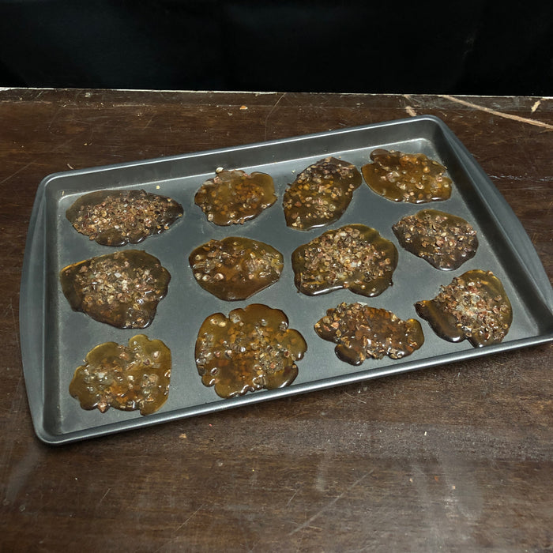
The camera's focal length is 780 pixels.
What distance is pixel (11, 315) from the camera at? About 588 mm.
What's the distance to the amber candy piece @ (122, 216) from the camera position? I'd say 631 mm.
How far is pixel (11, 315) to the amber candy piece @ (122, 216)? About 117 mm.
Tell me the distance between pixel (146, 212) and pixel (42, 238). About 84 mm apart.
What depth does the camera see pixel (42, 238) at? Maybe 610 mm.
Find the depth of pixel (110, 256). The depth is 616 mm.
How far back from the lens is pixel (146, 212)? Depth: 633 mm.
